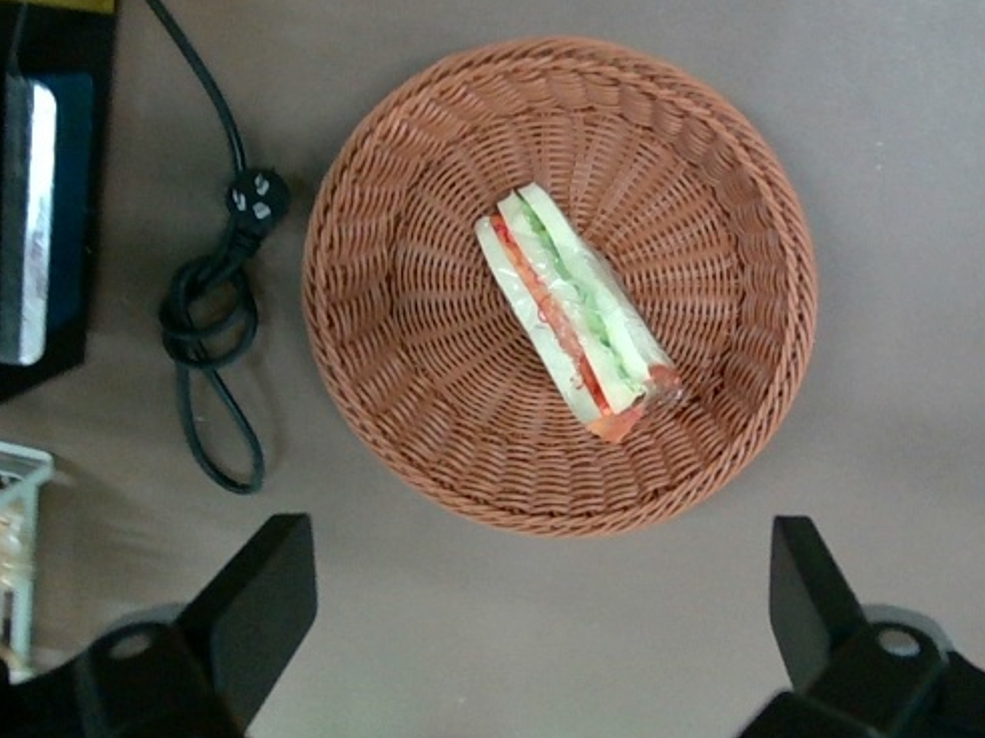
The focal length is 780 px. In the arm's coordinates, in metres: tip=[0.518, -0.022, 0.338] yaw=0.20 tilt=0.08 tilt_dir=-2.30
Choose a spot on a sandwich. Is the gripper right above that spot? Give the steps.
Sandwich: at (570, 313)
Spot straight below the gripper: (612, 268)
Gap right in the picture ≈ -0.020 m
Gap up in the picture ≈ -0.018 m
Picture right, in the arm's axes = (cos(yaw), sin(yaw)) = (cos(0.20), sin(0.20)) = (0.980, 0.199)
Picture up, in the arm's axes = (-sin(yaw), cos(yaw)) = (-0.199, 0.980)
Move = gap right × picture right + gap up × picture up = -0.020 × (0.980, 0.199) + (-0.018) × (-0.199, 0.980) = (-0.016, -0.022) m
New position = tip + move = (0.518, -0.022) + (-0.016, -0.022) = (0.502, -0.044) m
Length of the move = √((-0.016)² + (-0.022)²) = 0.027 m
Lined up (within 0.02 m)? 0.027 ≥ 0.02, so no
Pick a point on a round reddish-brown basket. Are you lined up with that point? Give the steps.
Round reddish-brown basket: at (362, 370)
Spot straight below the gripper: (612, 268)
Gap right in the picture ≈ -0.155 m
Gap up in the picture ≈ -0.069 m
Picture right, in the arm's axes = (cos(yaw), sin(yaw)) = (cos(0.20), sin(0.20)) = (0.980, 0.199)
Picture up, in the arm's axes = (-sin(yaw), cos(yaw)) = (-0.199, 0.980)
Move = gap right × picture right + gap up × picture up = -0.155 × (0.980, 0.199) + (-0.069) × (-0.199, 0.980) = (-0.138, -0.098) m
New position = tip + move = (0.518, -0.022) + (-0.138, -0.098) = (0.380, -0.120) m
Length of the move = √((-0.138)² + (-0.098)²) = 0.169 m
Lined up (within 0.02 m)? 0.169 ≥ 0.02, so no
